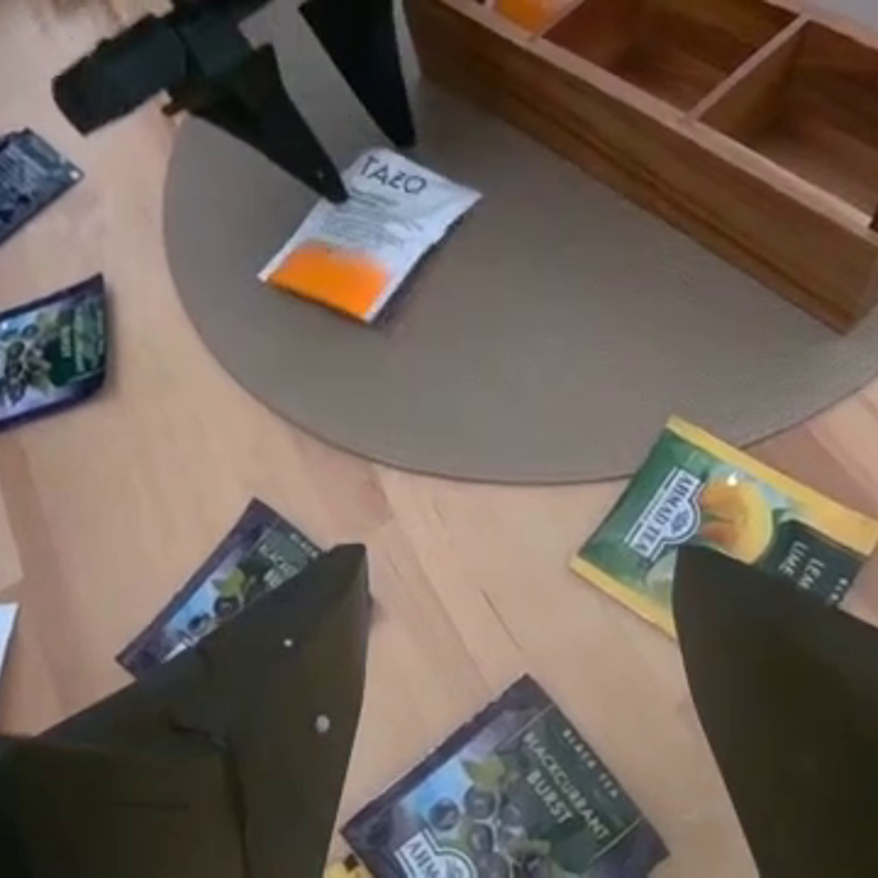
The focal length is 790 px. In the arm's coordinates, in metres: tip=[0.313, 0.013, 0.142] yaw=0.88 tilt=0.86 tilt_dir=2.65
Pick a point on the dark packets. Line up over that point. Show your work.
Dark packets: pixel (501, 818)
Going straight down, the gripper lands at: (604, 729)
Offset right in the picture ≈ -0.032 m
Offset up in the picture ≈ -0.024 m
Picture right, in the arm's axes = (cos(yaw), sin(yaw)) = (cos(0.88), sin(0.88)) = (0.637, 0.771)
Picture up, in the arm's axes = (-sin(yaw), cos(yaw)) = (-0.771, 0.637)
Move = offset right × picture right + offset up × picture up = -0.032 × (0.637, 0.771) + (-0.024) × (-0.771, 0.637) = (-0.002, -0.040) m
Target = tip + move = (0.313, 0.013) + (-0.002, -0.040) = (0.311, -0.027) m
Length of the move = √((-0.002)² + (-0.040)²) = 0.040 m
Lined up already (within 0.02 m)? 0.040 ≥ 0.02, so no
